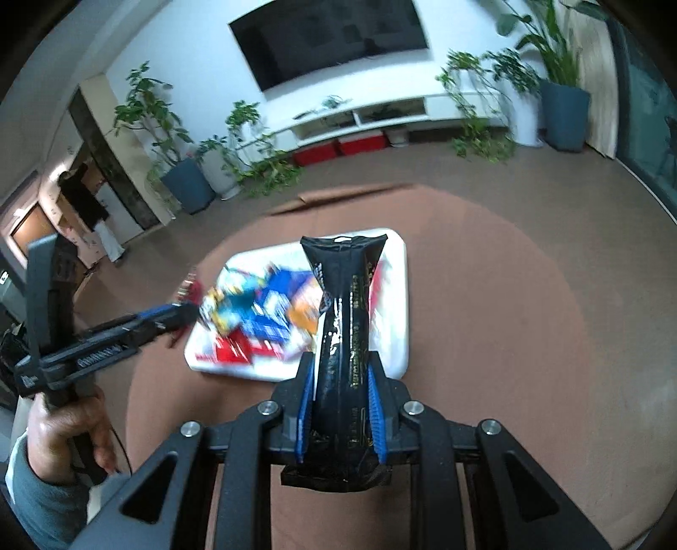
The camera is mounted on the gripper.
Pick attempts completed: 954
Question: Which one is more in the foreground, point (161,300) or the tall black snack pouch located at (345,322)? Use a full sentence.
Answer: Weighing point (161,300) against the tall black snack pouch located at (345,322) for camera distance, the nearer is the tall black snack pouch located at (345,322).

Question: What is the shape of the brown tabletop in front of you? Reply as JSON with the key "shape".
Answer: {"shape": "round"}

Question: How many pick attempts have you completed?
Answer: I have completed 954 pick attempts.

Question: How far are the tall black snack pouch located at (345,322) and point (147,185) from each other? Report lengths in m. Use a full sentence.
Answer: As the crow flies, the tall black snack pouch located at (345,322) to point (147,185) is 2.99 m.

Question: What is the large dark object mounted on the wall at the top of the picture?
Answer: It is a flat-screen TV.

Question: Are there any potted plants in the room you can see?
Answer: Yes, there are several.

